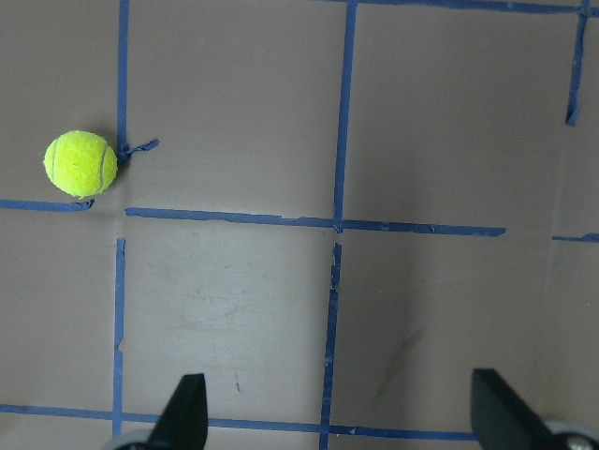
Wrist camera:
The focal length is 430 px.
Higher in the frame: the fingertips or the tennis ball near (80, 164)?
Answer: In the frame, the tennis ball near (80, 164) appears higher than the fingertips.
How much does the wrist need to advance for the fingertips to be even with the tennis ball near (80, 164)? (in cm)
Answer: 26.4 cm in the pointing direction.
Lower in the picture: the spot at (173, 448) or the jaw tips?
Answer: The spot at (173, 448) is lower in the picture.
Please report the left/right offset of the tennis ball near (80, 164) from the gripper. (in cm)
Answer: Something like 22.7 cm to the left.
